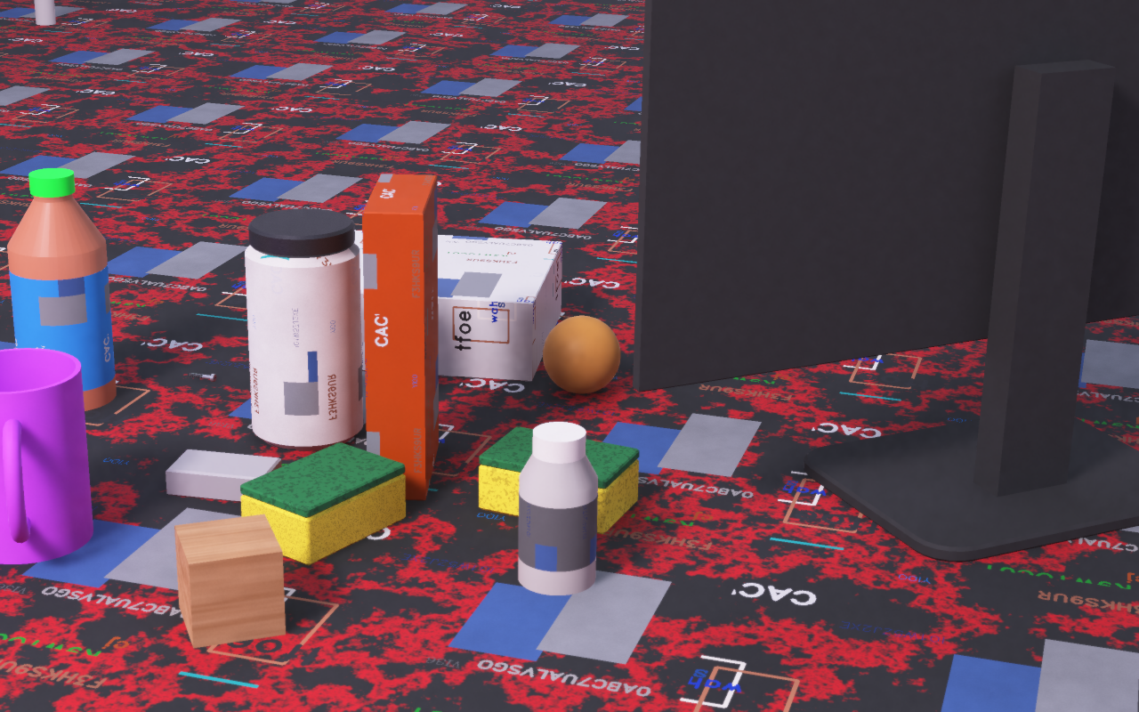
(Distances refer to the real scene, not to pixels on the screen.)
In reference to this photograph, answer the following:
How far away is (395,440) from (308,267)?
130 mm

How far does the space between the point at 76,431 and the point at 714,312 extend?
378 mm

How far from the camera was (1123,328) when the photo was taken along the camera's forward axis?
60.37 inches

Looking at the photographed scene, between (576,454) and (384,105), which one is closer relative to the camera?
(576,454)

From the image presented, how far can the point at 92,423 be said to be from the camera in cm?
130.3

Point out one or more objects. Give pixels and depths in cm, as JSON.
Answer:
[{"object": "block", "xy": [215, 473], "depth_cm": 118.1}, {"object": "bottle", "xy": [63, 283], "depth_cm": 128.8}]

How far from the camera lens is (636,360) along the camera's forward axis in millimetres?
1077

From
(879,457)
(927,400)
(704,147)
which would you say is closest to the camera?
(704,147)

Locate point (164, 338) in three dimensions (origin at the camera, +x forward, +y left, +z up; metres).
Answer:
(1.469, 0.316, 0.014)

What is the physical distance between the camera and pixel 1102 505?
1.181m

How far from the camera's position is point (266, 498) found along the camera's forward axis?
1107mm

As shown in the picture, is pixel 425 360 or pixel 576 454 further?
pixel 425 360

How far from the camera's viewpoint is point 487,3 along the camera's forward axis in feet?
9.733

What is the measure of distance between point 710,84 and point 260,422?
1.357 feet

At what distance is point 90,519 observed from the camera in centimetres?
113.0

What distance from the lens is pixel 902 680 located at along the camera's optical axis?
990 mm

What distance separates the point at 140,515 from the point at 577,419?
12.63 inches

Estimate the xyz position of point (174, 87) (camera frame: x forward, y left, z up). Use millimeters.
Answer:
(2335, 490, 333)
